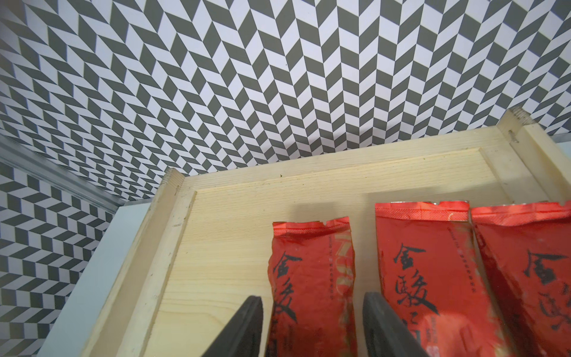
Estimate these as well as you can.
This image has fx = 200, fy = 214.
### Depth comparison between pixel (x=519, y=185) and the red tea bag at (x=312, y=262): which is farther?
pixel (x=519, y=185)

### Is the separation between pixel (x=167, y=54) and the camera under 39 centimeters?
Yes.

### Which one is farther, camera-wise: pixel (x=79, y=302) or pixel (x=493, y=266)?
pixel (x=79, y=302)

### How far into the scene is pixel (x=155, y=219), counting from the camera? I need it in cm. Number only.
17.4

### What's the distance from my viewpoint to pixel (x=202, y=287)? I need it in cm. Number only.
14.5

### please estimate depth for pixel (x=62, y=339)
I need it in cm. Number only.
37.1

